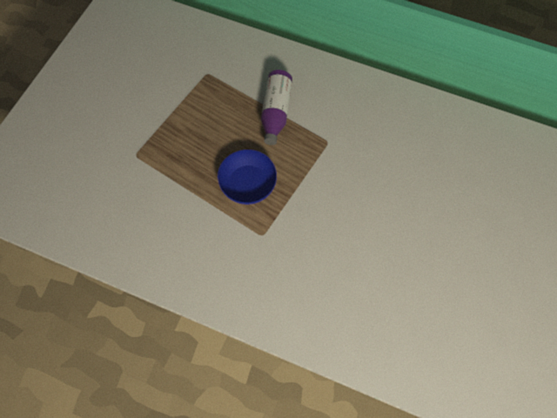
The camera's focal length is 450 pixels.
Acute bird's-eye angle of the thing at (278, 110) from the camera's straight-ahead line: 5°
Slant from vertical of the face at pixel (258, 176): 89°
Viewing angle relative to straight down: 22°
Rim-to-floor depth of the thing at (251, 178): 35mm
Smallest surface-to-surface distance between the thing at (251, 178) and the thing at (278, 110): 34mm
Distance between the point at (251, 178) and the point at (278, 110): 174mm
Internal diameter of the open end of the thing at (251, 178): 131mm
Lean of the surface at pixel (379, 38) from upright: 0°
